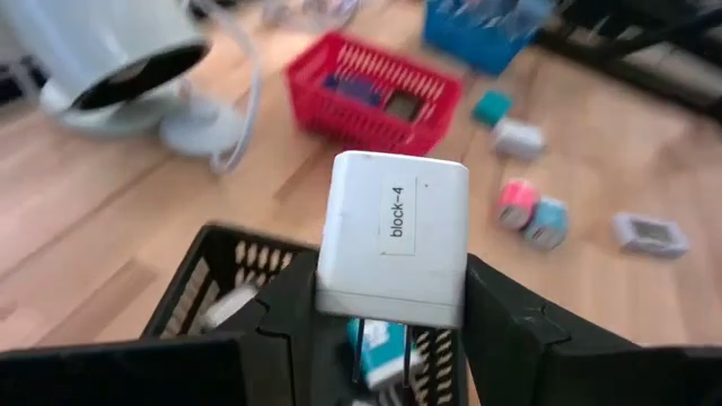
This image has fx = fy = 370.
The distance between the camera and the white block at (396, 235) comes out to 8.9 centimeters.
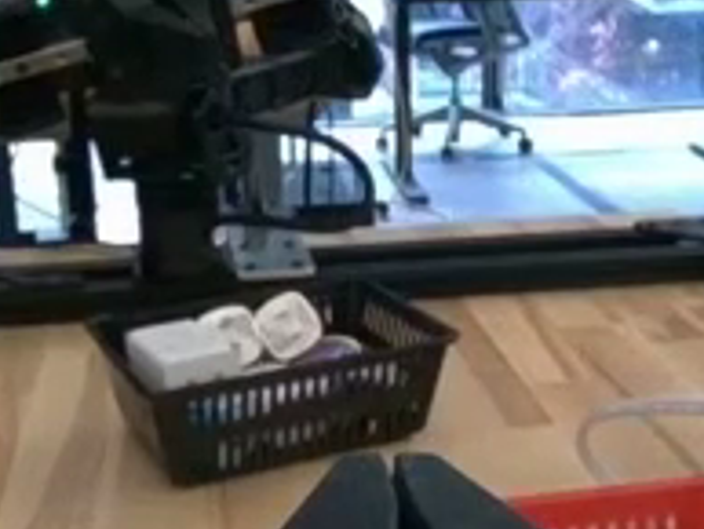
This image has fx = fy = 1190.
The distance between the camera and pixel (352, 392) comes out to 54.4 centimeters.
